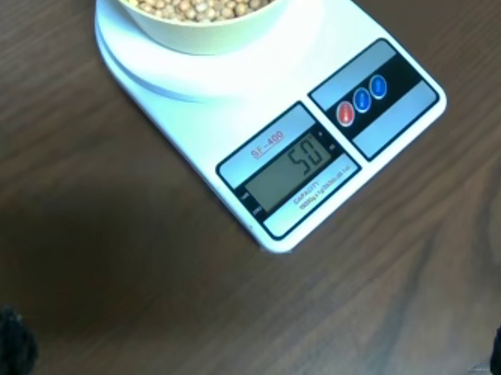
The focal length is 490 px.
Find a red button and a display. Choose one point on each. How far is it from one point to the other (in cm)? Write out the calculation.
Red button: at (345, 109), depth ≈ 29.5 cm
Display: at (304, 158), depth ≈ 28.2 cm
Gap across the image ≈ 3.9 cm
Depth gap = 29.5 - 28.2 = 1.3 cm
Distance = sqrt(gap across the image^2 + depth gap^2) = sqrt(3.9^2 + 1.3^2) = 4.1 cm
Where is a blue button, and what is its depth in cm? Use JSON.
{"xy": [378, 83], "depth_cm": 30.2}
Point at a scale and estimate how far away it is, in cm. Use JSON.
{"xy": [288, 113], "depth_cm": 28.9}
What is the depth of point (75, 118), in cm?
30.5
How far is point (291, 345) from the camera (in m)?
0.259
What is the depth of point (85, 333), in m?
0.257
